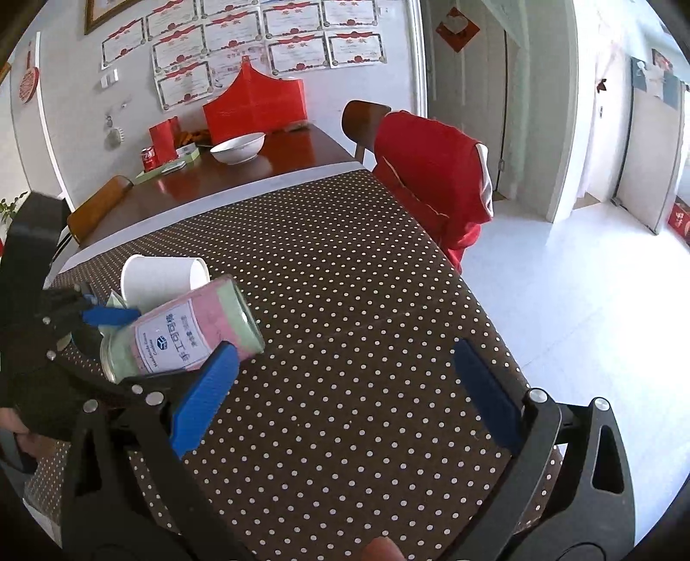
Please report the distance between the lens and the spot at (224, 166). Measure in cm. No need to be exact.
roughly 69 cm

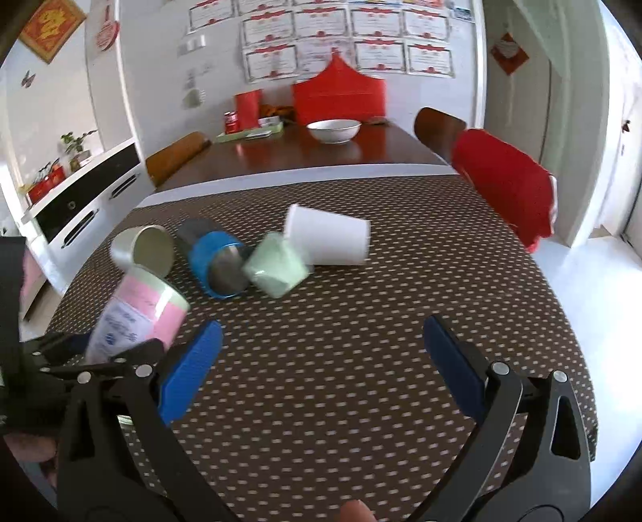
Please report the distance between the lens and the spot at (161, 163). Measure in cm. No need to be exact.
roughly 79 cm

